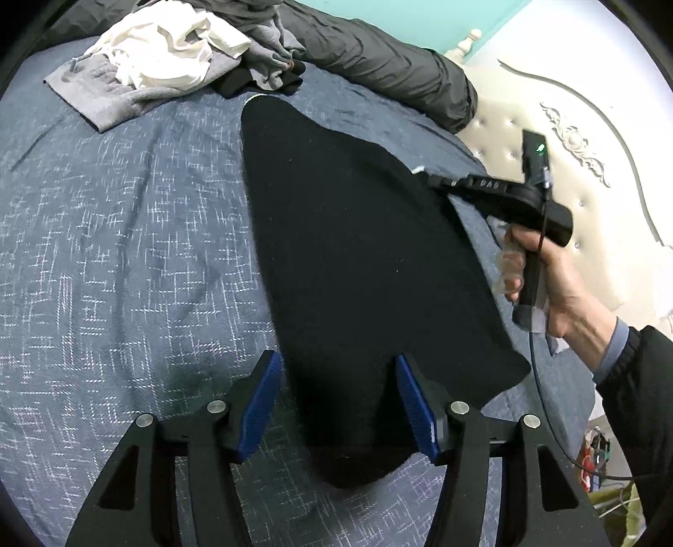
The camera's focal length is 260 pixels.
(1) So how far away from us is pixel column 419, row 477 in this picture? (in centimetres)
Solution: It's roughly 15.0 cm from the lens.
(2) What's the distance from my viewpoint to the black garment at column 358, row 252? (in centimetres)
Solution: Depth: 17.6 cm.
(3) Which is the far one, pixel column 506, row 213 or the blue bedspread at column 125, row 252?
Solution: It would be pixel column 506, row 213.
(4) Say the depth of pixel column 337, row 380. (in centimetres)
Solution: The camera is 13.0 cm from pixel column 337, row 380.
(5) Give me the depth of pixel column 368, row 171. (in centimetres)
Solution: That's 23.1 cm.
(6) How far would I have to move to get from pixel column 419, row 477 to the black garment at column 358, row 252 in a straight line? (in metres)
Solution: Somewhere around 0.176 m.
